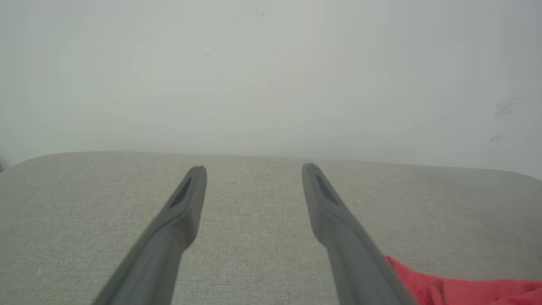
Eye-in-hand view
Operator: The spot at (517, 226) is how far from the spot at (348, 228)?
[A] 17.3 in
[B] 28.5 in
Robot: [A]
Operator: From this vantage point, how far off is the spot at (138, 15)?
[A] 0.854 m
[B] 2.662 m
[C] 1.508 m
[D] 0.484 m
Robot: [D]
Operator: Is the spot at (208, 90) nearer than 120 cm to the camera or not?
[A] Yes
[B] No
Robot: [A]
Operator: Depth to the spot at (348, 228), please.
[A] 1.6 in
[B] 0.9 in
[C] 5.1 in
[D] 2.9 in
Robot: [D]
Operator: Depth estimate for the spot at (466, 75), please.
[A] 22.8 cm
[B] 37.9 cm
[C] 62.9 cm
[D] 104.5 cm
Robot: [C]
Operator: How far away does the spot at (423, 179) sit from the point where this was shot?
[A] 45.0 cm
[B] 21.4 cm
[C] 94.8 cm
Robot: [A]
